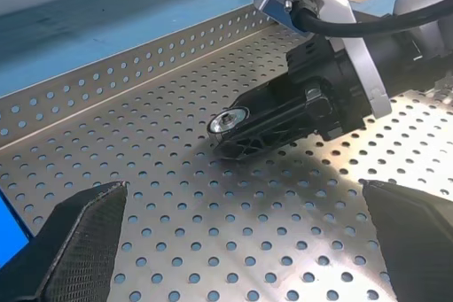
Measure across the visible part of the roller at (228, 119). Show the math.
Physical size: about 3.3 cm
Opposite edges: (209, 132), (245, 108)
Apparent size = sqrt((245 - 209)^2 + (132 - 108)^2) = 43 px
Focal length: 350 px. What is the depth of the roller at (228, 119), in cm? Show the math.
Distance from the camera = focal length * physical size / apparent size = 350 * 3.3 / 43 = 26.9 cm
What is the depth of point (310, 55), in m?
0.210
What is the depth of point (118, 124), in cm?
30.1
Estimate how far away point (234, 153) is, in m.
0.250
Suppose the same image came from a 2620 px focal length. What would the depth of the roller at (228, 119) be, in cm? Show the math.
Distance from the camera = focal length * physical size / apparent size = 2620 * 3.3 / 43 = 201.1 cm
